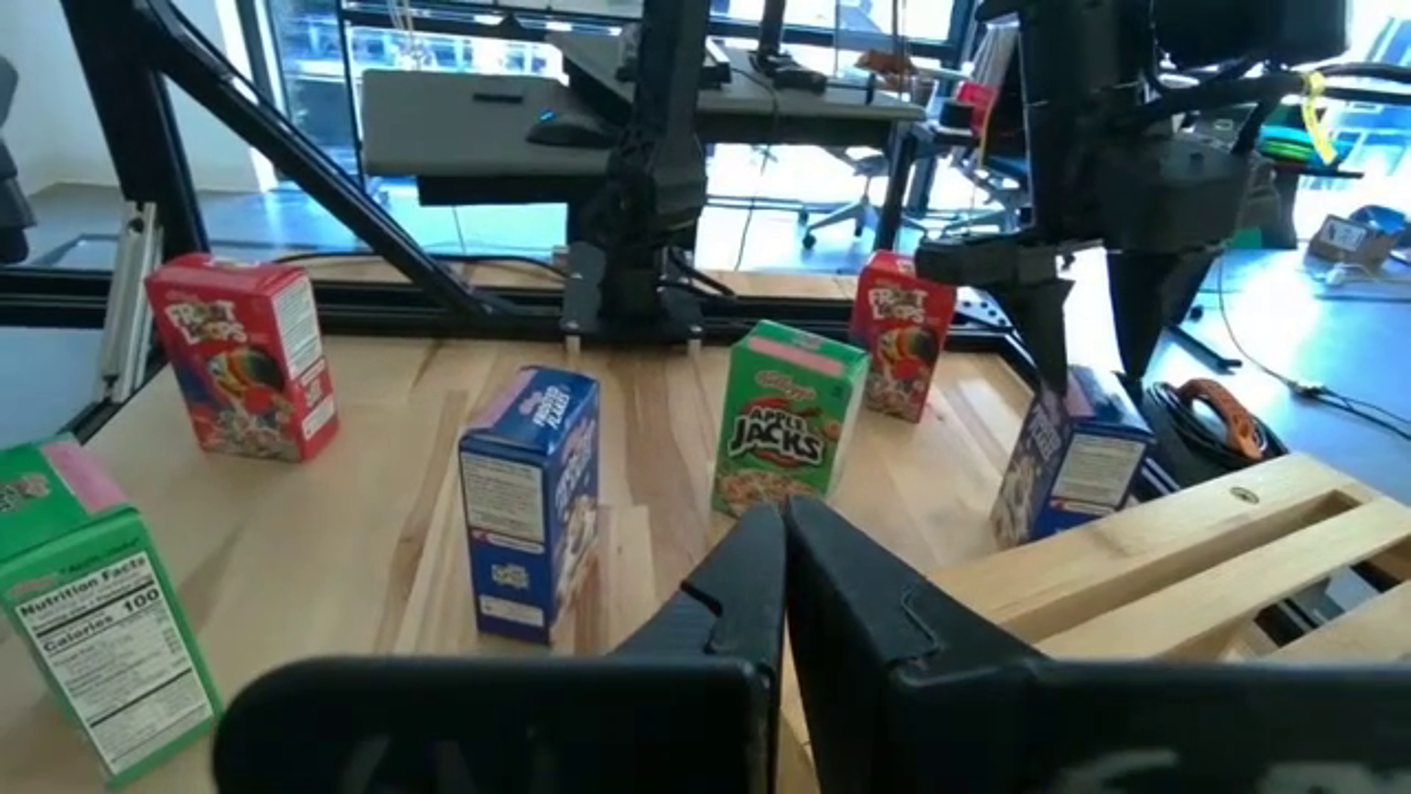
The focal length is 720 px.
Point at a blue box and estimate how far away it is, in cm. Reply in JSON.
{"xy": [532, 437], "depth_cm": 30.8}
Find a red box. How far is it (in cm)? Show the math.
Position in the image: (237, 318)
Edges: (223, 260), (265, 457)
Size in the image = √((265 − 223)² + (457 − 260)²) = 201 px
Real size ≈ 12.5 cm
Distance from the camera = focal length × real size / size in the image = 720 × 12.5 / 201 = 44.8 cm
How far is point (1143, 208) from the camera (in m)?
0.318
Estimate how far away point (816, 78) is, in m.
1.059
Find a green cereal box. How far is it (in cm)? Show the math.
Position in the image: (796, 371)
Edges: (723, 413), (849, 435)
Size in the image = √((849 − 723)² + (435 − 413)²) = 128 px
Real size ≈ 7.6 cm
Distance from the camera = focal length × real size / size in the image = 720 × 7.6 / 128 = 42.8 cm
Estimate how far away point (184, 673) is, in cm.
28.7
